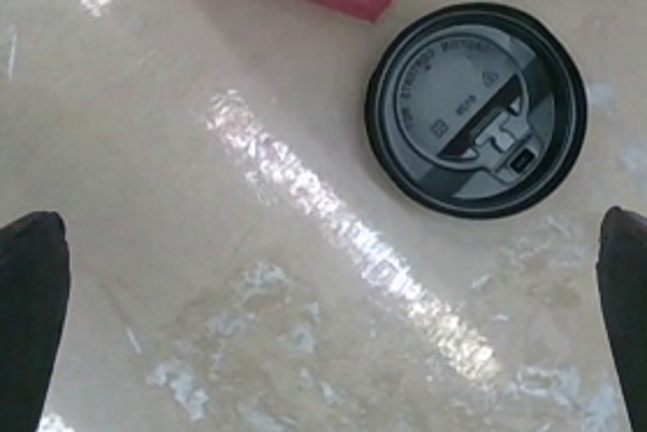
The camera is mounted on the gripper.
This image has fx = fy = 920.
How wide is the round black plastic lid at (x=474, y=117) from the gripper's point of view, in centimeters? Around 9.5 centimeters across.
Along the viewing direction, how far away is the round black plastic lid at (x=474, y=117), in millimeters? 401 millimeters, roughly.
